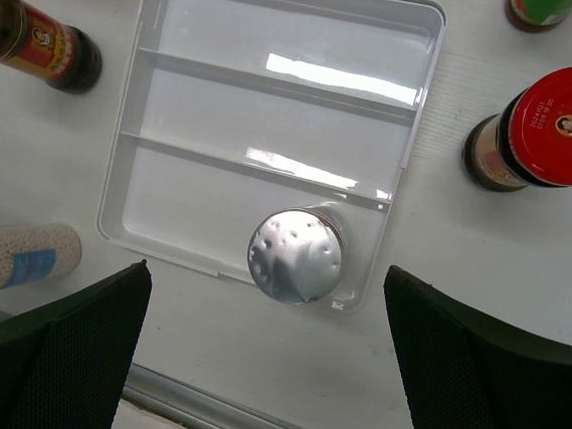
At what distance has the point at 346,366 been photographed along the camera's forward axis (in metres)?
0.382

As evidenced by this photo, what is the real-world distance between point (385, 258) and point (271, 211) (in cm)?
11.8

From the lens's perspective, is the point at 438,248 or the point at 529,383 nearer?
the point at 529,383

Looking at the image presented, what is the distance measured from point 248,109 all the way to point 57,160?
9.08 inches

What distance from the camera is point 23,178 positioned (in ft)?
1.476

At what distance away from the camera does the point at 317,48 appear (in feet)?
1.227

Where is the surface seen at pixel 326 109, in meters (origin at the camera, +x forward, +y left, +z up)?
(0.375, -0.038, 0.099)

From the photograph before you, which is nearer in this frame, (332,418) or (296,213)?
(296,213)

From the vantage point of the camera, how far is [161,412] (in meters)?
0.425

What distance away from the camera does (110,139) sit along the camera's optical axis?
427 millimetres

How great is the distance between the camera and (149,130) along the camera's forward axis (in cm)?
40.9

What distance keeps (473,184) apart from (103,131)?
0.381 metres

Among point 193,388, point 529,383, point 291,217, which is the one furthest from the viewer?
point 193,388

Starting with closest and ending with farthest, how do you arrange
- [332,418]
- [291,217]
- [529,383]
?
[529,383] → [291,217] → [332,418]

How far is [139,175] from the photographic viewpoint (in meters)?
0.414

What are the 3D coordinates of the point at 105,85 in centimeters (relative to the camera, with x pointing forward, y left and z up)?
(42.6, 19.6, 13.9)

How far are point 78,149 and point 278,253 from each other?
0.317m

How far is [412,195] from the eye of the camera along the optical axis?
14.45 inches

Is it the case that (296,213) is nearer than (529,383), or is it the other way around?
(529,383)

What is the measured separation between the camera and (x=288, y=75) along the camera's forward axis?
0.380 m

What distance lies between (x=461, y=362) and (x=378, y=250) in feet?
0.960

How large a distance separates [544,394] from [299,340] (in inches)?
13.71

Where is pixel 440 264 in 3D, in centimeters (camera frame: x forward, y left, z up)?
(36.3, -14.3, -4.7)
